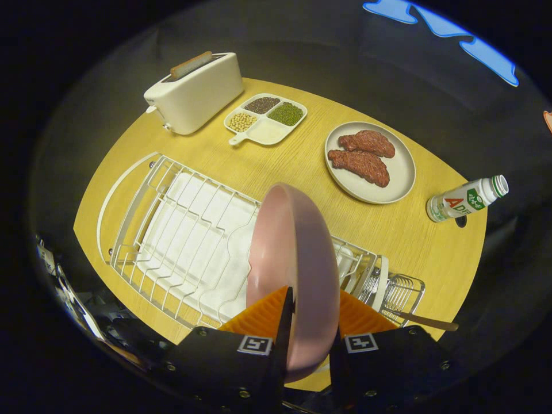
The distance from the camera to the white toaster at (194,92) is 291 millimetres.
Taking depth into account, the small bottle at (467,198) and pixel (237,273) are 402 millimetres apart.
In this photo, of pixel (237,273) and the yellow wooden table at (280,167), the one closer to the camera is pixel (237,273).
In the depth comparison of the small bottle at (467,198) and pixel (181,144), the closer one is the small bottle at (467,198).
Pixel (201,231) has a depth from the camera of 307 millimetres.
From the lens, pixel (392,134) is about 324 millimetres away.
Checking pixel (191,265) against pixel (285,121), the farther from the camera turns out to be pixel (285,121).
